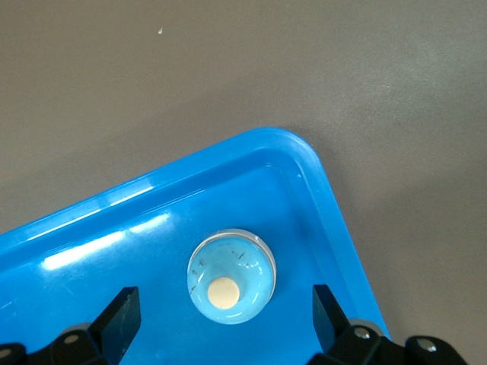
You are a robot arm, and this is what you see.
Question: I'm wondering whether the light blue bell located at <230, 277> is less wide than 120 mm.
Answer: yes

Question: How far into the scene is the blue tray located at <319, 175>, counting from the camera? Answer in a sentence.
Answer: From where the picture was taken, the blue tray located at <319, 175> is about 184 mm away.

